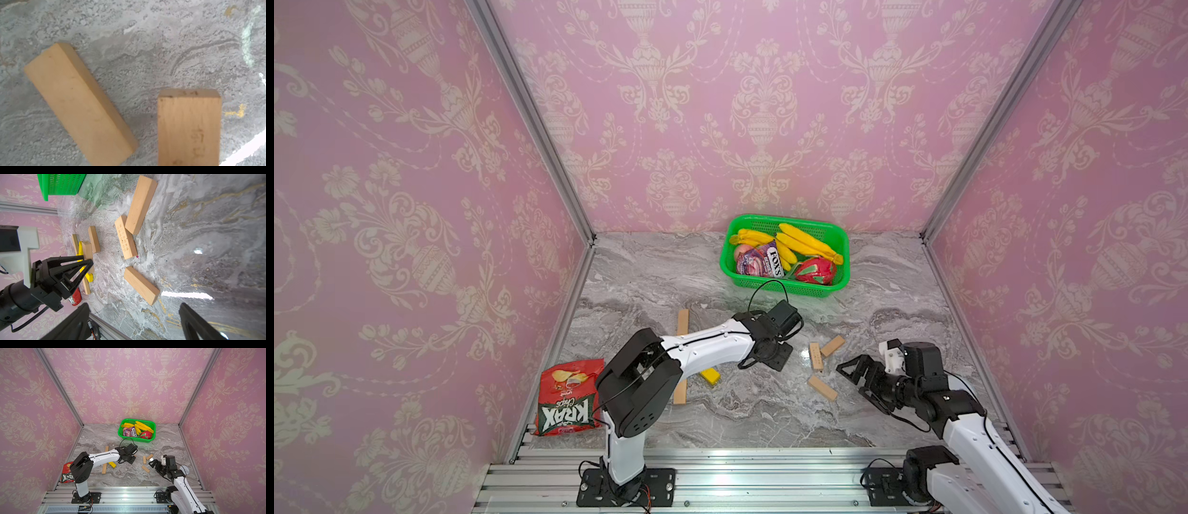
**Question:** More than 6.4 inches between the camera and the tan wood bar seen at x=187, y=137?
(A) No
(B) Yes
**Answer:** A

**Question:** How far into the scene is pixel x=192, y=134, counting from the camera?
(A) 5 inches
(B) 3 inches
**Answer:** B

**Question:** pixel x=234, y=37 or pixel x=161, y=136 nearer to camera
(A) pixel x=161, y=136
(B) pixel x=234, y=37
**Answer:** A

